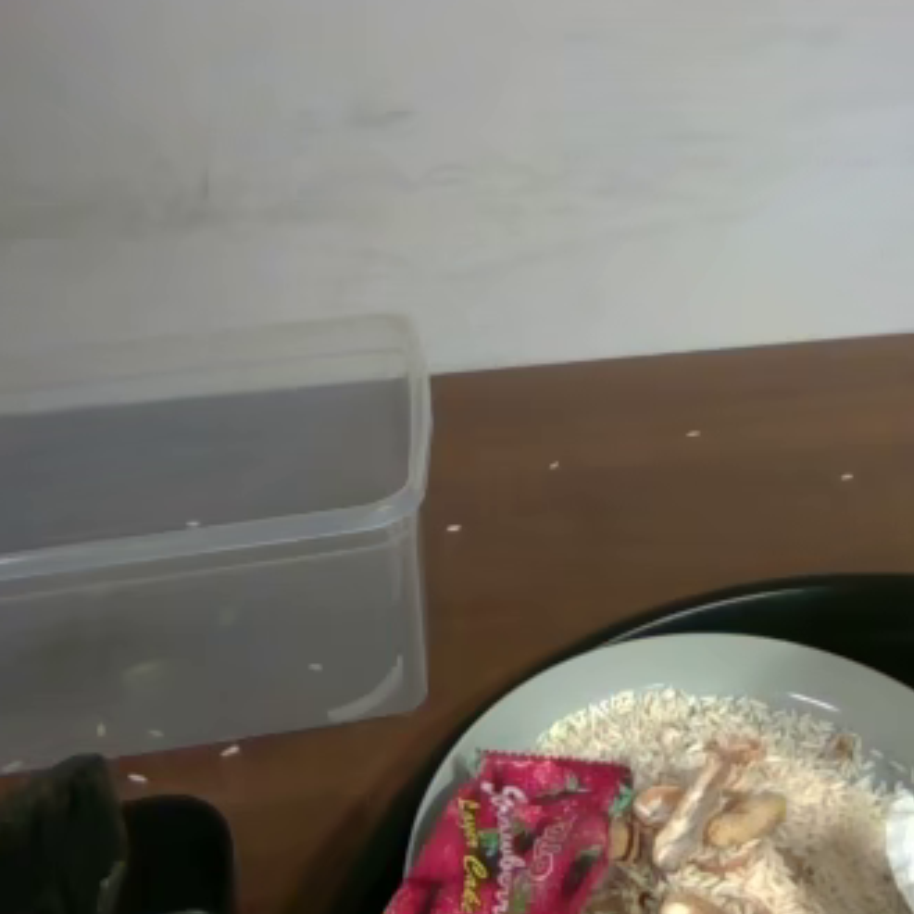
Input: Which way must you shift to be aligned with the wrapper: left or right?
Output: Left.
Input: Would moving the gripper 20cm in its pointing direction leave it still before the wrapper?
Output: No.
